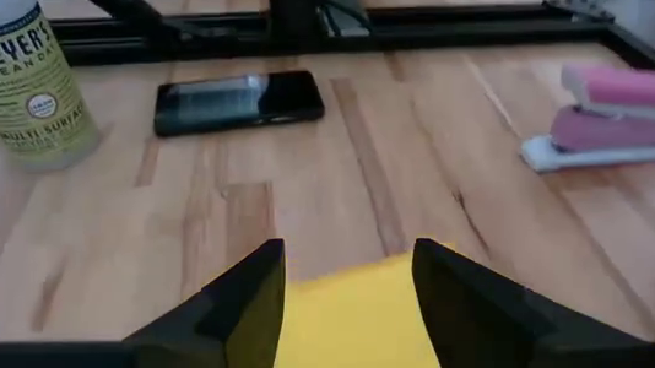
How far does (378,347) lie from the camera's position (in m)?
0.212

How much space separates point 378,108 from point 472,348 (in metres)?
0.319

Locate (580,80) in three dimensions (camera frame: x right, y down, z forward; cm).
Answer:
(17.3, -7.1, 27.5)

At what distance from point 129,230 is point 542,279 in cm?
27.3

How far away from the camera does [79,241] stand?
10.11 inches

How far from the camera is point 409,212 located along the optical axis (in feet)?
0.942

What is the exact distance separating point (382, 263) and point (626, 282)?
15.5cm

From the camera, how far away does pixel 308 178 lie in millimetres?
307

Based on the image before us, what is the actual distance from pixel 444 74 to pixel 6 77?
37.7 cm

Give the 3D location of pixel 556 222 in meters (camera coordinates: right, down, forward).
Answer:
(0.163, 0.028, 0.285)

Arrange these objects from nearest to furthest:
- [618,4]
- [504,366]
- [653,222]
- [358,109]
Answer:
[504,366]
[653,222]
[358,109]
[618,4]

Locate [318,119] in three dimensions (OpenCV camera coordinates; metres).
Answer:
(-0.009, -0.058, 0.361)

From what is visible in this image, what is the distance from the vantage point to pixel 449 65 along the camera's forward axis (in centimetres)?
43.7

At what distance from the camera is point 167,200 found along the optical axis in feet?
0.935

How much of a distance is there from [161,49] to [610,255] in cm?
43.9

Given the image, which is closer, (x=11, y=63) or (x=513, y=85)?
(x=11, y=63)

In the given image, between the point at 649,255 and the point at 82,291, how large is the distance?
36.6 centimetres

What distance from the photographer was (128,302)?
229mm

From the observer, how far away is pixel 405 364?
0.207 metres

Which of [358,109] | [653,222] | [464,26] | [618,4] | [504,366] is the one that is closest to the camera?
[504,366]

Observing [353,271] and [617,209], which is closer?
[353,271]

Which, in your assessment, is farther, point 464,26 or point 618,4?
point 618,4

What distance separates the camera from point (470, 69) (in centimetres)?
43.4
